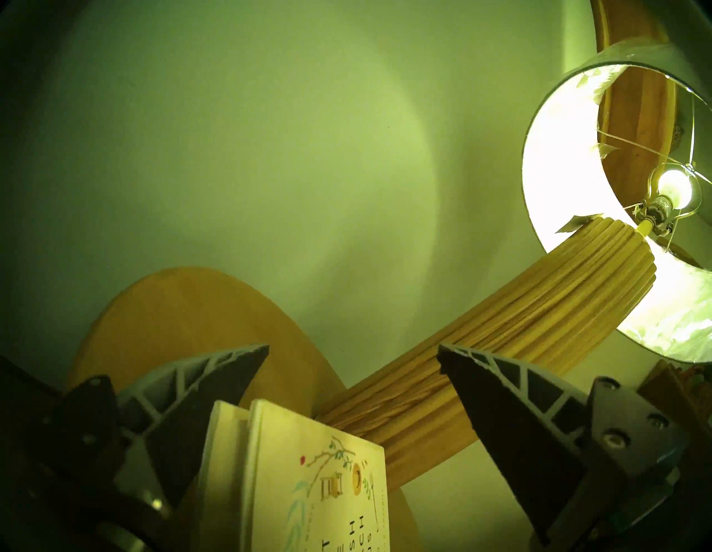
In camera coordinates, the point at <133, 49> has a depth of 242 mm.
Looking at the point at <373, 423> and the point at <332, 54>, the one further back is the point at <332, 54>.
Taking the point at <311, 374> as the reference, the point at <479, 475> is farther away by 424 mm.
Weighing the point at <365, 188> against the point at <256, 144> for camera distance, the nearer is the point at <256, 144>.
